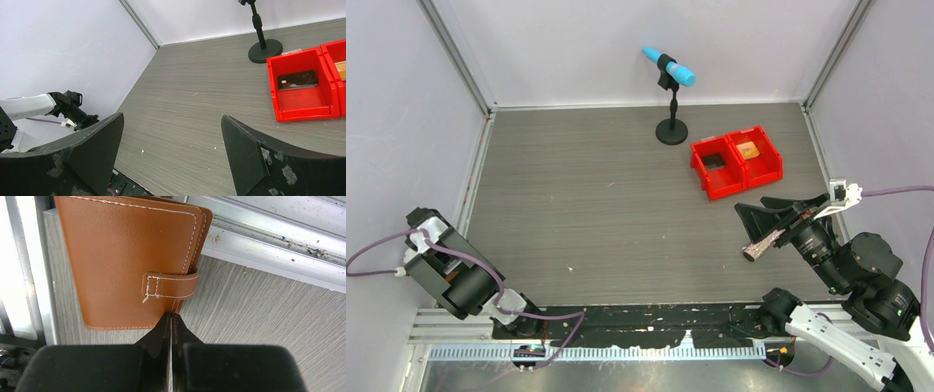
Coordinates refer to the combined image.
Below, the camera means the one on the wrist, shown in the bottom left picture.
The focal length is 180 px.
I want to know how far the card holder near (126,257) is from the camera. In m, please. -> 0.106m.
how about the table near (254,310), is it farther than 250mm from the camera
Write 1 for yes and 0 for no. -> 0
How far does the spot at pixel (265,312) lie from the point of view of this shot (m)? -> Somewhere near 0.159m.
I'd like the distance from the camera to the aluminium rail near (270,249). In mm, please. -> Roughly 144mm.
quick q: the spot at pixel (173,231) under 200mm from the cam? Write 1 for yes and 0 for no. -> 1
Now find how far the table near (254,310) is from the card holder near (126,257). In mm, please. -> My estimate is 119mm.
